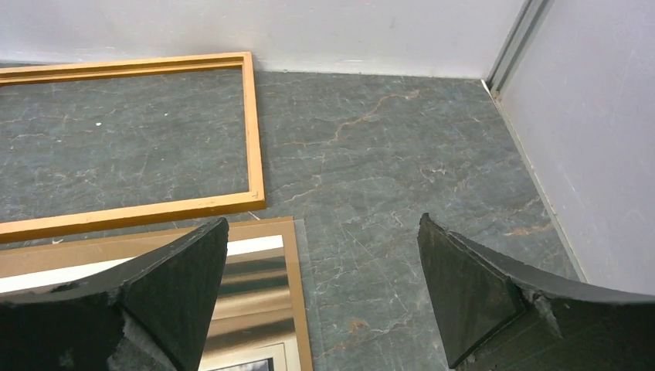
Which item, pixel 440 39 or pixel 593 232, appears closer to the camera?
pixel 593 232

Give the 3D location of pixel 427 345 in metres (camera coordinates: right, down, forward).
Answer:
(0.100, 0.156, 0.327)

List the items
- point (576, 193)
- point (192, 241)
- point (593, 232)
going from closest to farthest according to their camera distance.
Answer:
point (192, 241) → point (593, 232) → point (576, 193)

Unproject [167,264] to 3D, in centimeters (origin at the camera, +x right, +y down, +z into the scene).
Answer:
(-4.4, 2.2, 9.2)

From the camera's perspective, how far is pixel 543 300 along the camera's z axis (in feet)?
0.21

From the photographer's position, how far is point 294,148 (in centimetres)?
48.5

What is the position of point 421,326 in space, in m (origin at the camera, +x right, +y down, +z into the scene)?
(0.097, 0.142, 0.338)

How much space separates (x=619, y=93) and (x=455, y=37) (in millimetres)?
276

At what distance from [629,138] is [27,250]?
2.223 feet

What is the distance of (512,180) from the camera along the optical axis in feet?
1.52

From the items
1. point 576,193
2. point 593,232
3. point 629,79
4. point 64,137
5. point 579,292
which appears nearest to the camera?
point 579,292

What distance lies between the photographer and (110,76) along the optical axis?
572 millimetres

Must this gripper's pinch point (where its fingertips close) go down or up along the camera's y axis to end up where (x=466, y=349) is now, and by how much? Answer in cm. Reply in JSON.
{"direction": "down", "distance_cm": 3.2}

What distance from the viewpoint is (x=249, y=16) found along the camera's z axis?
21.92 inches

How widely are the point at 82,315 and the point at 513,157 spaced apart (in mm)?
539

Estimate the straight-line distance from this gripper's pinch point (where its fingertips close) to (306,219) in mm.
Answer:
262

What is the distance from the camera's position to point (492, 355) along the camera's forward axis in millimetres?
83

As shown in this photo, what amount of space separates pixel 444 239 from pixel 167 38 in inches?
25.00

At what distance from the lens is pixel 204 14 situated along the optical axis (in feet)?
1.82

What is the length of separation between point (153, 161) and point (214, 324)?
251 mm

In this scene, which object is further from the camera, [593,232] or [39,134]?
[39,134]

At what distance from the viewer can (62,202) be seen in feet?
1.36

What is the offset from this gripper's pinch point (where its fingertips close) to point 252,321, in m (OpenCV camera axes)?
(-0.072, 0.118, 0.182)

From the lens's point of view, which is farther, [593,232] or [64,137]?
[64,137]

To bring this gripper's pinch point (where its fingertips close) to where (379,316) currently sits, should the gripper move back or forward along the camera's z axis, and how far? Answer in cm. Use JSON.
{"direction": "forward", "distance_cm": 19.3}

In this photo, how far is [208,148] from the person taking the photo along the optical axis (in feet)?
1.57

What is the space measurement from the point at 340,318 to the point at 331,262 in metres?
0.06
